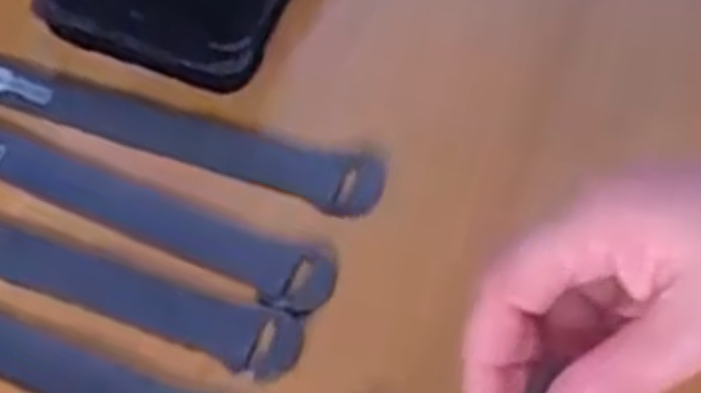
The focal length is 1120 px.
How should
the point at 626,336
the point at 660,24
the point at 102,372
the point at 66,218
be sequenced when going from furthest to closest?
the point at 660,24 → the point at 66,218 → the point at 102,372 → the point at 626,336

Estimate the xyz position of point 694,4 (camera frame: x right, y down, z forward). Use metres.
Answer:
(0.159, -0.089, 0.520)

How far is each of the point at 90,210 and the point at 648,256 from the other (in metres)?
0.210

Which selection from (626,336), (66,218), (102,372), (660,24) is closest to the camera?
(626,336)

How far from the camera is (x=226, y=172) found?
42.7 centimetres

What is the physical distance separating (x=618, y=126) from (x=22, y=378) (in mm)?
340

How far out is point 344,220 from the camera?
411 mm

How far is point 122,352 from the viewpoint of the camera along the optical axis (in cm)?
37.9

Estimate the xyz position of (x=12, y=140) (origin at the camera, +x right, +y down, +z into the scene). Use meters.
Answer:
(-0.131, -0.022, 0.432)

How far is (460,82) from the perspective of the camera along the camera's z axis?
58.0cm

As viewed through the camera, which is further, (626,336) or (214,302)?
(214,302)

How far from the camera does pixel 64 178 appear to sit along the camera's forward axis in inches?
16.62

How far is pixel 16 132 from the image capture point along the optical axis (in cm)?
43.6

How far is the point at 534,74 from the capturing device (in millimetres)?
568

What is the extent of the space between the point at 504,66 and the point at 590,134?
0.062 m

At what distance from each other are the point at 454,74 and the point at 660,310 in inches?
11.58

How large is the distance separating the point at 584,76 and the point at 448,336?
218 millimetres

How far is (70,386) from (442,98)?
0.286 meters

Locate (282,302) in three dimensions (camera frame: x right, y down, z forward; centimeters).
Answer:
(-2.4, 3.7, 38.9)

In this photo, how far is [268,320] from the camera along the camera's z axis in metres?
0.384

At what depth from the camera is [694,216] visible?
300 mm

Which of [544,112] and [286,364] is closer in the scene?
[286,364]

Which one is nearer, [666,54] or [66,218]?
[66,218]
